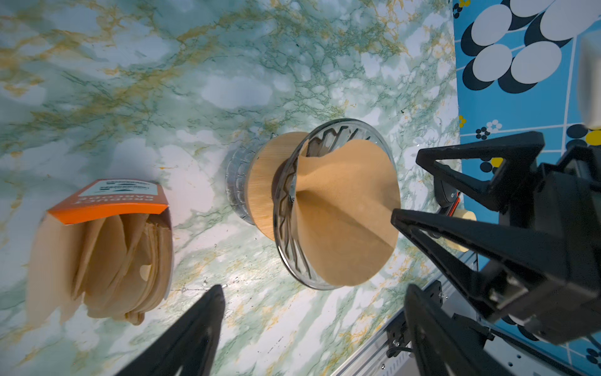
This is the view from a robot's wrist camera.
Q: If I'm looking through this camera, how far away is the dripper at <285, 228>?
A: 4.7 inches.
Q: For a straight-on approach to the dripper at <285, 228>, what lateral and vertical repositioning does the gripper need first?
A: Left: 0.6 inches / up: 0.3 inches.
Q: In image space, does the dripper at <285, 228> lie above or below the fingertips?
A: Above.
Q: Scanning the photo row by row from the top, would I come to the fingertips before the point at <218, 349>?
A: Yes.
